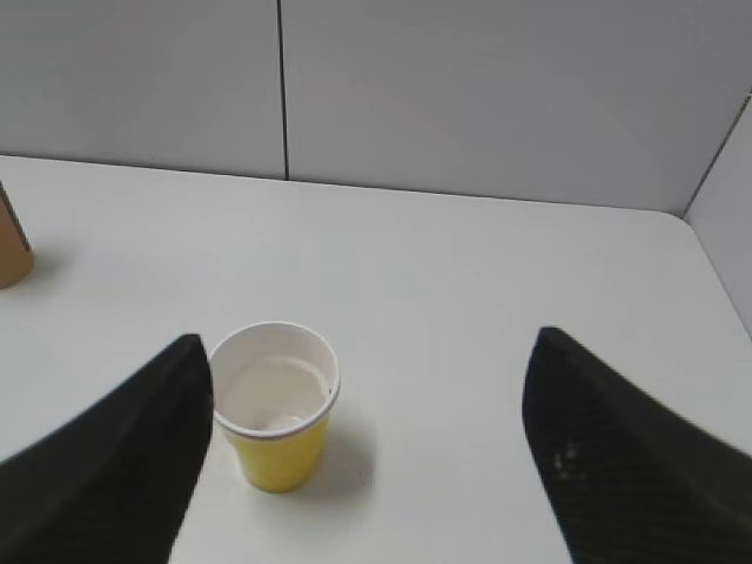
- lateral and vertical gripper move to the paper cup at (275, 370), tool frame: 5.5 cm to the left, then 12.8 cm down
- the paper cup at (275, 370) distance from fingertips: 23.2 cm
